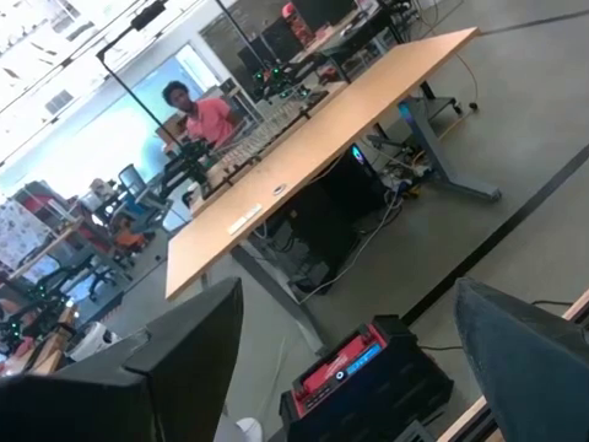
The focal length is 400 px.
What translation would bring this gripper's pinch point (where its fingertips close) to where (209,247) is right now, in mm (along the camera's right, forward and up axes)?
(-399, 1712, -99)

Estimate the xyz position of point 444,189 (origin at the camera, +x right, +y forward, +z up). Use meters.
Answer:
(0.924, 2.396, 0.193)

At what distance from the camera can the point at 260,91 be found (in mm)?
3074

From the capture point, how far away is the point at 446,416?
1.394 m

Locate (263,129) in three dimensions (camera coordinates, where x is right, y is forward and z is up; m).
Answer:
(-0.196, 2.546, 0.581)

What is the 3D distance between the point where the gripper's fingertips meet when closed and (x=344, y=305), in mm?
2159

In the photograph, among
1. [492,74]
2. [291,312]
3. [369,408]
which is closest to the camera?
[369,408]

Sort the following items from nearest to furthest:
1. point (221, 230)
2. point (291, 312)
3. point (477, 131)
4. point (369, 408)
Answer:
point (369, 408)
point (221, 230)
point (291, 312)
point (477, 131)

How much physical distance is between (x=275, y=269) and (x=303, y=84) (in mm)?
1328

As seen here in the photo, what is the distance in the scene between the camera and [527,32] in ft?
10.618

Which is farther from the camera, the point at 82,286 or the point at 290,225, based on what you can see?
the point at 82,286

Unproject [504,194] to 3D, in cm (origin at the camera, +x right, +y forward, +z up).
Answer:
(111.0, 203.4, 14.0)

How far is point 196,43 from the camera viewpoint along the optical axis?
12.654 ft

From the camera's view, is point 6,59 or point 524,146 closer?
point 524,146

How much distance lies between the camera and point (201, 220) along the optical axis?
222.8 cm

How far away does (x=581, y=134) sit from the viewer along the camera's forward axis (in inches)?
78.19

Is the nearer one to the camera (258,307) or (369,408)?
(369,408)

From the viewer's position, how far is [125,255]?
4605mm

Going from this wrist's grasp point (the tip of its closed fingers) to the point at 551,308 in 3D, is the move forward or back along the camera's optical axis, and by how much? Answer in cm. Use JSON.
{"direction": "forward", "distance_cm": 131.9}

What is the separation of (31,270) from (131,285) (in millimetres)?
980

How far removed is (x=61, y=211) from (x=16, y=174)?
545mm

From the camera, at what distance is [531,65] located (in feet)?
9.153

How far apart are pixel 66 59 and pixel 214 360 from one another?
4803 millimetres

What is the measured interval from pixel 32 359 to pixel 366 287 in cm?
205.1

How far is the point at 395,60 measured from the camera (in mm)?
2143

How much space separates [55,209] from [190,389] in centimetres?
491.4

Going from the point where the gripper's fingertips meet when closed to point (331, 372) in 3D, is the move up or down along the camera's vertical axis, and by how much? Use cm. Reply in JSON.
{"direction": "down", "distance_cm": 48.6}
